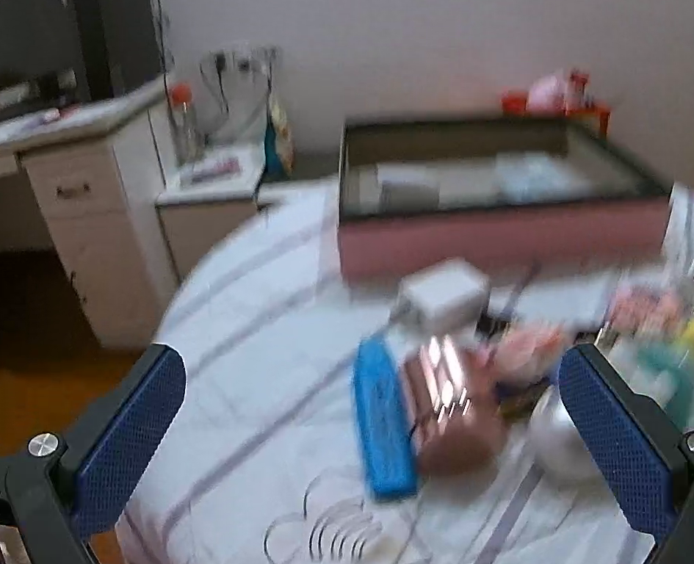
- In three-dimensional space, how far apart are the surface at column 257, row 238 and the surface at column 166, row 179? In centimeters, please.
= 101.6
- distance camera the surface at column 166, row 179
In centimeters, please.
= 126.6
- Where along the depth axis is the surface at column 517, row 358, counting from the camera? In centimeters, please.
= 21.6
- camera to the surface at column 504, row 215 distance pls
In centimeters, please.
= 31.1
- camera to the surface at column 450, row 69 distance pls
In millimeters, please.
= 1336
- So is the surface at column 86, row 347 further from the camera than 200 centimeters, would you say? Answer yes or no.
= No.
